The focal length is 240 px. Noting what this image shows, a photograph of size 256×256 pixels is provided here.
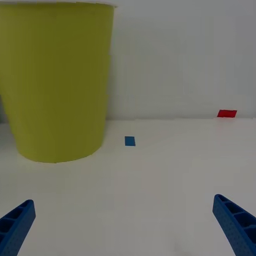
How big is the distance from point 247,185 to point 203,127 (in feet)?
0.65

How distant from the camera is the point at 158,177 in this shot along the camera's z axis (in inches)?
13.85

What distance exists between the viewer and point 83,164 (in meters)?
0.38

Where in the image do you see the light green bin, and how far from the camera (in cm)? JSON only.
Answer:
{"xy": [54, 81], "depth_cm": 31.9}

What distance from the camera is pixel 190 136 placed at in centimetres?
47.6

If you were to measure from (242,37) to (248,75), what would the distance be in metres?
0.09

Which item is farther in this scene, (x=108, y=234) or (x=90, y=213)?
(x=90, y=213)

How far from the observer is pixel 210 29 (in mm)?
481

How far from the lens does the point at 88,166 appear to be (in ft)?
1.22

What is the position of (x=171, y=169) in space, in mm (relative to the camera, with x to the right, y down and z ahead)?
(67, 65, 371)

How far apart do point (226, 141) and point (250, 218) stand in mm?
363

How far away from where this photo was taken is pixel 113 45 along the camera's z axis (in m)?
0.48

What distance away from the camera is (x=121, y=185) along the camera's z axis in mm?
332

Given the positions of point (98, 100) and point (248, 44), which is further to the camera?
point (248, 44)

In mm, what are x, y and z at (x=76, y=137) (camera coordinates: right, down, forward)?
(-79, 15, 373)

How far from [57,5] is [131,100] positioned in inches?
11.26

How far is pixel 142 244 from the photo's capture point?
0.24 metres

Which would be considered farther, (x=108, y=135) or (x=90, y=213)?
(x=108, y=135)
